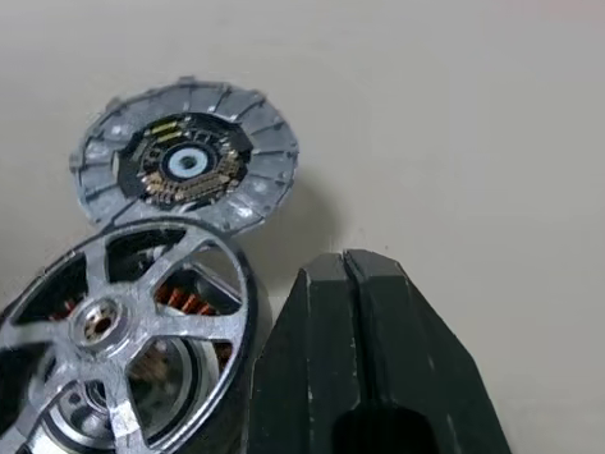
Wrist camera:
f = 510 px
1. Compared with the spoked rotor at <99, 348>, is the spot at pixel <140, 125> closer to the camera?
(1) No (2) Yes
1
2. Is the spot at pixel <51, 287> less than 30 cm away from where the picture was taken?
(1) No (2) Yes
2
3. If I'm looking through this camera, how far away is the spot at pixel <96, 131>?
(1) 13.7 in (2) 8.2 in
2
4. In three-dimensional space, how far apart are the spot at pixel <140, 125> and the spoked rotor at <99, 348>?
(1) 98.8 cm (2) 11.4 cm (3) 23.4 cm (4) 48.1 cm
2
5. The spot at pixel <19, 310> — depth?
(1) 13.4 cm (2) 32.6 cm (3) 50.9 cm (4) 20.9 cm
1
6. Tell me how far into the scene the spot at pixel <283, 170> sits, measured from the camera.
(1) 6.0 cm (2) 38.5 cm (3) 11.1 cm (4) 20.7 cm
4
